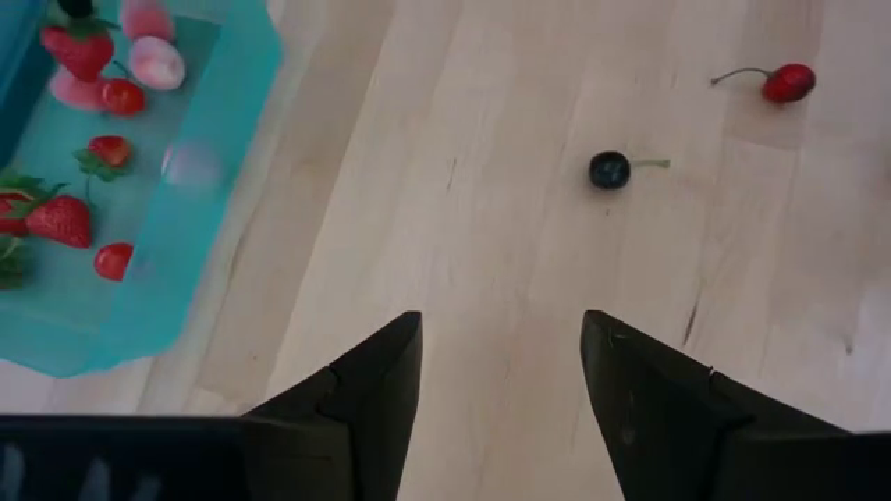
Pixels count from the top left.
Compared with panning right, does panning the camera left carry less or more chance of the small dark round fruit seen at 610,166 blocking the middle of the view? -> Less.
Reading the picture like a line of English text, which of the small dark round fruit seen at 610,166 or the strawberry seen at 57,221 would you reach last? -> The small dark round fruit.
